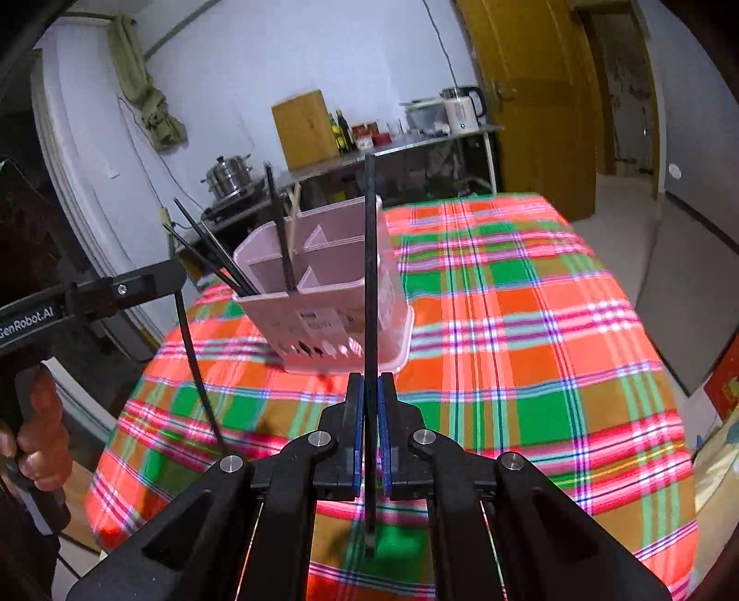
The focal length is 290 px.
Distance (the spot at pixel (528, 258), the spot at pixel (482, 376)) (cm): 18
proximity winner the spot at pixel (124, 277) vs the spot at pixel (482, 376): spot at pixel (124, 277)
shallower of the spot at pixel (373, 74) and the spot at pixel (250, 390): spot at pixel (250, 390)
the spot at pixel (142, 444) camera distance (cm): 28
